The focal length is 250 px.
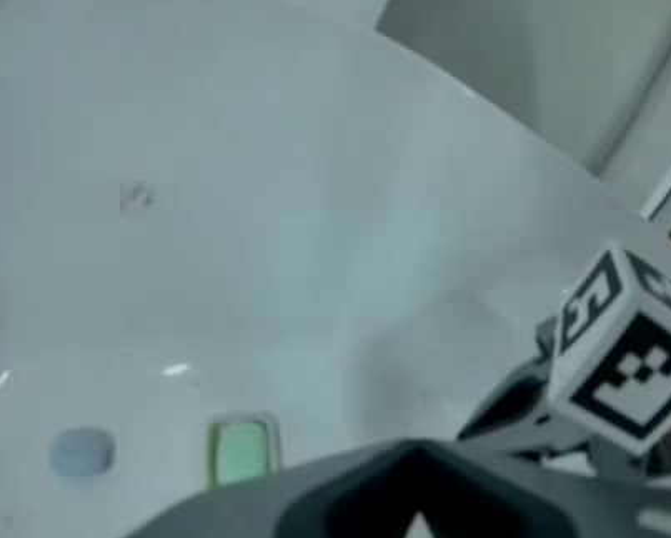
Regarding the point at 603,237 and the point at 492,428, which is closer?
the point at 492,428

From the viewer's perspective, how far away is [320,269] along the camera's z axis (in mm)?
325

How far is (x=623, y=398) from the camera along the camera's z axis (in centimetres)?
4.8

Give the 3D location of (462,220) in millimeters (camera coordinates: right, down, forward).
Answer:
(156, -67, 295)

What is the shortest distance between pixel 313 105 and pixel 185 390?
35.7cm

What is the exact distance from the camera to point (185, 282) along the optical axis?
29.5 centimetres

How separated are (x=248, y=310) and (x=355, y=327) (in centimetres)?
15.2

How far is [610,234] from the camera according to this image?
189mm

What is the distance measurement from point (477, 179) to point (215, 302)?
1.150 feet

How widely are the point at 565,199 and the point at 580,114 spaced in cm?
49.4

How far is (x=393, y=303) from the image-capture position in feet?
1.186

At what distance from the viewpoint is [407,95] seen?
0.233 meters

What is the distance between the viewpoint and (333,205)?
28.7 cm

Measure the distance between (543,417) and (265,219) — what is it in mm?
305

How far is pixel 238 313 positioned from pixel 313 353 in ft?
0.413

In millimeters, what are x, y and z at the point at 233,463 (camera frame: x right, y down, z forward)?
(-124, 200, 228)

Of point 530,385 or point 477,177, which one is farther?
point 477,177

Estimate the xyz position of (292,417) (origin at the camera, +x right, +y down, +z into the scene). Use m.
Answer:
(-0.067, 0.192, 0.308)

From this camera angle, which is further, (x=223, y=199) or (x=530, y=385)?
(x=223, y=199)

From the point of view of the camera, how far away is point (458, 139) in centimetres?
25.5

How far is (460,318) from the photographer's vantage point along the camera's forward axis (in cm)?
33.6
